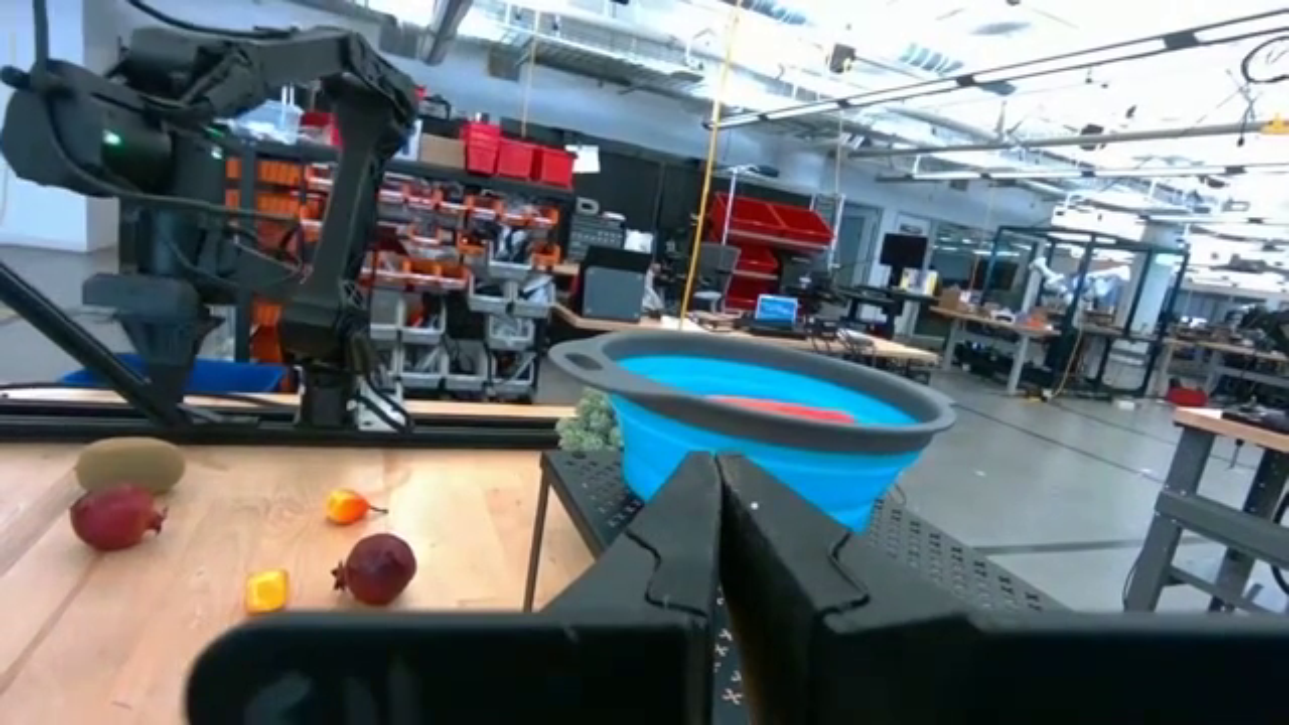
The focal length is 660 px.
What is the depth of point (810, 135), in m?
5.826
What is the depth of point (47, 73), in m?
0.398
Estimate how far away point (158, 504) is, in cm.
54.5
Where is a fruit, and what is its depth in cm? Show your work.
Location: (377, 570)
Edge pixels: (353, 550), (402, 592)
Span in the image = √((402 − 353)² + (592 − 550)²) = 65 px
Physical span ≈ 4.5 cm
Distance = focal length × physical span ÷ span in the image = 660 × 4.5 ÷ 65 = 45.7 cm
